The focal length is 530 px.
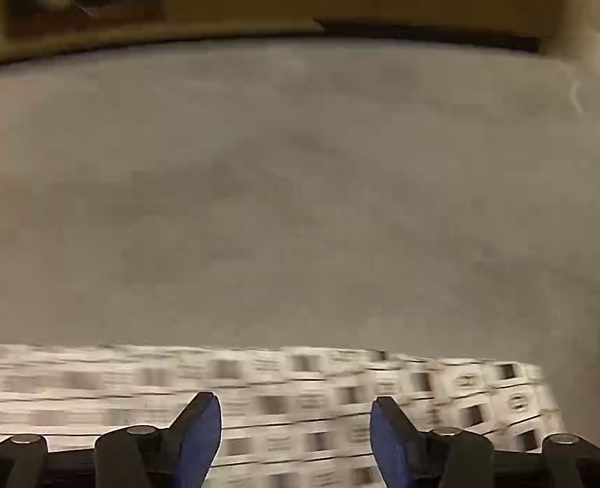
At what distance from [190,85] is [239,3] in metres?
1.22

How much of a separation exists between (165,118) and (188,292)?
0.594ft

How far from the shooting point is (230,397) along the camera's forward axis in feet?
0.66

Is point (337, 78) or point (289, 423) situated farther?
point (337, 78)

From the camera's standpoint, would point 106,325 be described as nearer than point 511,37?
Yes

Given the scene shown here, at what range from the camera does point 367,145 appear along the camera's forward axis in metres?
0.35

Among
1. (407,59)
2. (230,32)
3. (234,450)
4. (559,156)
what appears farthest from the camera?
(230,32)

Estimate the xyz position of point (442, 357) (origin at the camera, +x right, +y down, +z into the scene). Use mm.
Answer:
(61, 48, 216)

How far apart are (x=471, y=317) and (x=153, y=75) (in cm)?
34.8

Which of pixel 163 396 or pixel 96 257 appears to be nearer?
pixel 163 396

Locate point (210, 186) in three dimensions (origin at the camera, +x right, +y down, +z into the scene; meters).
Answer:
(-0.053, -0.035, 0.310)

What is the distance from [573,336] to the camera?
22.3 cm

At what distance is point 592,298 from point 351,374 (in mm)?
138

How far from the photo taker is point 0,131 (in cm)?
37.6

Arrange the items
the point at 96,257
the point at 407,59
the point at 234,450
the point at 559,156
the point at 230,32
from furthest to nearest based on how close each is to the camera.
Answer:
the point at 230,32
the point at 407,59
the point at 559,156
the point at 96,257
the point at 234,450

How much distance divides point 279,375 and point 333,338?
0.03m

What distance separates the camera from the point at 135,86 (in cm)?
42.2

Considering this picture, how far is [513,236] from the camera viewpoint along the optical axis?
0.914 feet

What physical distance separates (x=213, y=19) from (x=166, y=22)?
0.14 metres

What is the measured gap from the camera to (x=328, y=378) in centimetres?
20.6

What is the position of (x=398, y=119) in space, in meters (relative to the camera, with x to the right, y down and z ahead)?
(0.072, -0.092, 0.376)

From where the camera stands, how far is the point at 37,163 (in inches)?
13.16

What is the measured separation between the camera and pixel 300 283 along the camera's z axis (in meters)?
0.25
